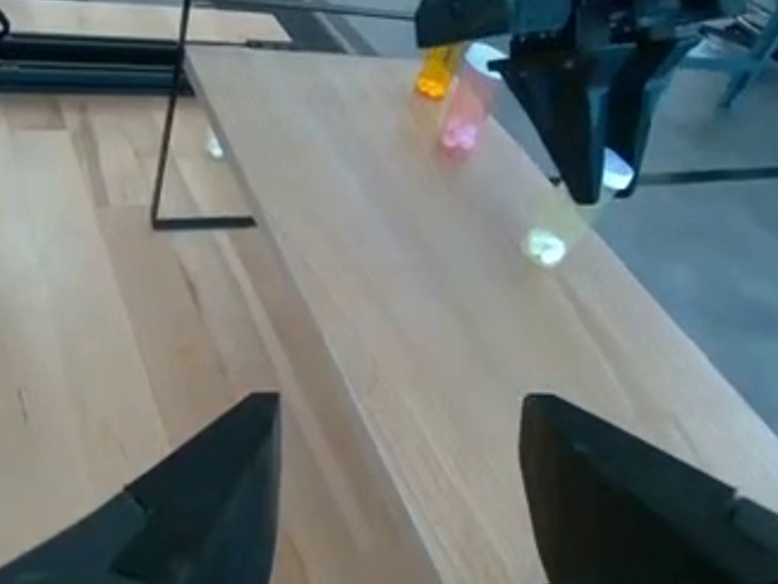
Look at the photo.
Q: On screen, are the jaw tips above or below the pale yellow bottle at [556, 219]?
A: below
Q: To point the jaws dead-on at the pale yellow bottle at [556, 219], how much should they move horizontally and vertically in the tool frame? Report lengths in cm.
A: 12.3 centimeters right, 5.2 centimeters down
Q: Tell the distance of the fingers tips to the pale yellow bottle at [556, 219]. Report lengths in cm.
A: 36.1 centimeters
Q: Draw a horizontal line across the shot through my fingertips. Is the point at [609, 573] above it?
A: no
